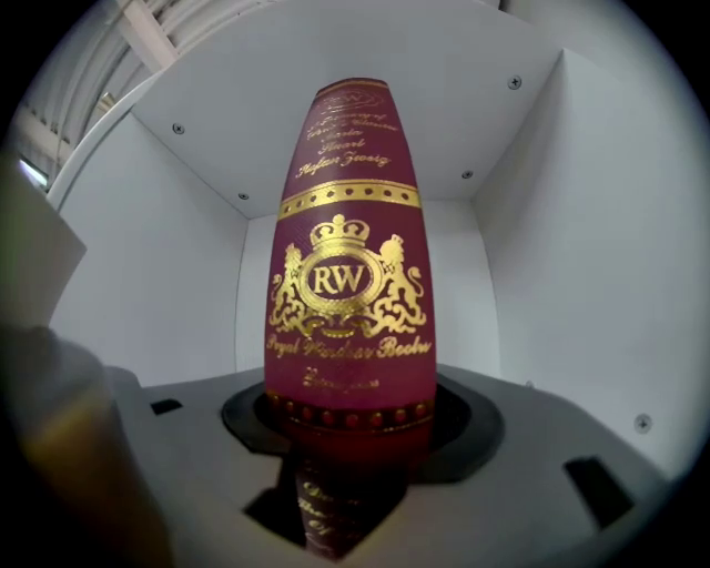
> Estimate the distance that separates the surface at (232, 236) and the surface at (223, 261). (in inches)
Around 1.7 inches.
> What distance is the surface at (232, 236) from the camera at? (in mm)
Somewhere near 213 millimeters.
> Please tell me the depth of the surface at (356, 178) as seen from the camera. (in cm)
Maybe 6.6 centimeters.
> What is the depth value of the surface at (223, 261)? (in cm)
Its depth is about 19.7 centimeters.
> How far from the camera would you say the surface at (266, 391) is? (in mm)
Estimated at 63 millimeters.
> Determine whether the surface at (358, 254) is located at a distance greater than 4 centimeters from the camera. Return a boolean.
True
